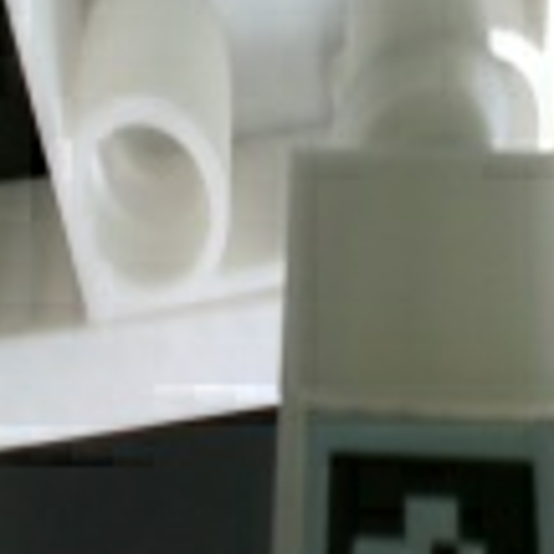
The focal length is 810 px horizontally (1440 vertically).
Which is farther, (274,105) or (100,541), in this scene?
(100,541)

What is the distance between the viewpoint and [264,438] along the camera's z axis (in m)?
0.246

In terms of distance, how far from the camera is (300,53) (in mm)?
185

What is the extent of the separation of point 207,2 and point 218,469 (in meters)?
0.098

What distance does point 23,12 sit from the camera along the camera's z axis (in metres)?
0.151

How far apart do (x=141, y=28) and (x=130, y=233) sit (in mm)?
27

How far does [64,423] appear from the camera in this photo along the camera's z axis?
0.635 feet

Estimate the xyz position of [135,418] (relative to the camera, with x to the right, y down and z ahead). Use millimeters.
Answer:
(-32, 18, 192)

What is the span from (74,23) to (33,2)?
19mm

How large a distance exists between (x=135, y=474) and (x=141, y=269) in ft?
0.266

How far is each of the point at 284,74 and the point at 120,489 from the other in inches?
4.08

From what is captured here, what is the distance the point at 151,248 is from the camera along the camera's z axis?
18.1cm

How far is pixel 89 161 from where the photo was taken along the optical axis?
17.1 centimetres

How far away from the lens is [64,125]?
0.162 metres

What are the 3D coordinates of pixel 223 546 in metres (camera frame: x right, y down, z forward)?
(-0.017, 0.049, 0.266)

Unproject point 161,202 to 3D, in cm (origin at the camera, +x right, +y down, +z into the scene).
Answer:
(-2.6, -0.9, 18.5)

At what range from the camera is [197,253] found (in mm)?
176

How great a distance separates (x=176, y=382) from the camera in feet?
0.617

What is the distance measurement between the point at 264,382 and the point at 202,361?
0.047 feet
